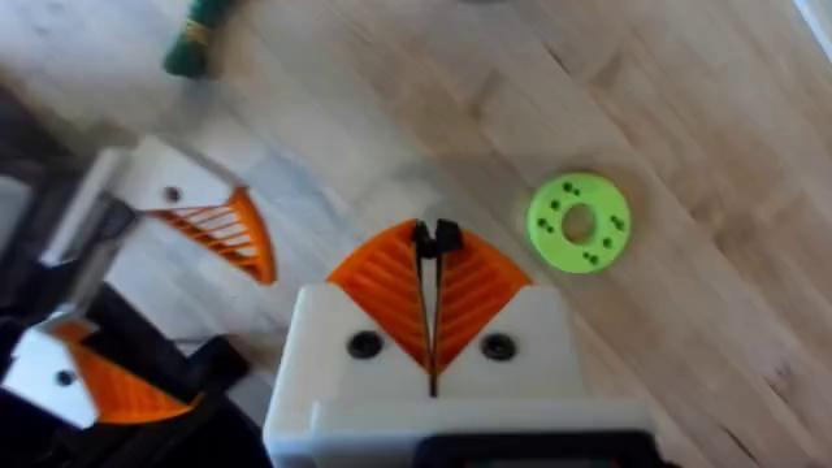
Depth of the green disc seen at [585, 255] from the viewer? 43.5 centimetres.
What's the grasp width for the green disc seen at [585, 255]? 9.2 centimetres wide.
